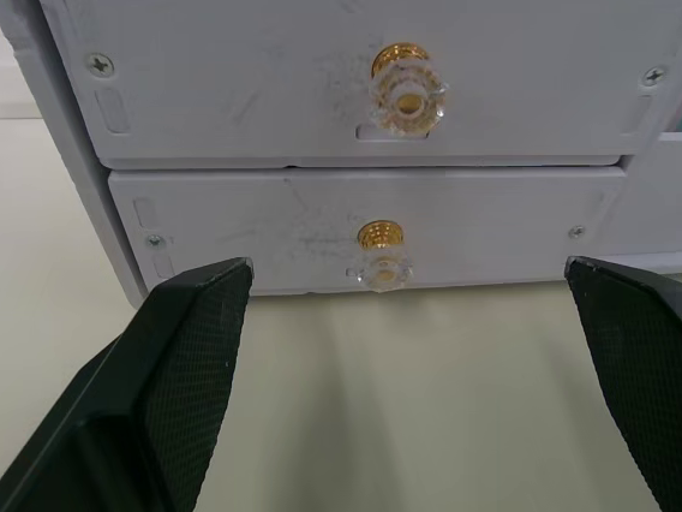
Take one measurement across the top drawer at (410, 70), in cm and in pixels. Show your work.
Physical size ≈ 13.6 cm
Edge pixels: (61, 53), (672, 83)
Size in the image = √((672 - 61)² + (83 - 53)²) = 612 px
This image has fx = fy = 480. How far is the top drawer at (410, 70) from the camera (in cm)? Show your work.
Distance from the camera = focal length · physical size / size in the image = 480 · 13.6 / 612 = 10.7 cm
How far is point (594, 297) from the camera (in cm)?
8.9
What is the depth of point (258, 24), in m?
0.094
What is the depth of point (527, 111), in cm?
11.4
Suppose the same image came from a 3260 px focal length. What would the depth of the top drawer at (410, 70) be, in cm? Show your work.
Distance from the camera = focal length · physical size / size in the image = 3260 · 13.6 / 612 = 72.4 cm
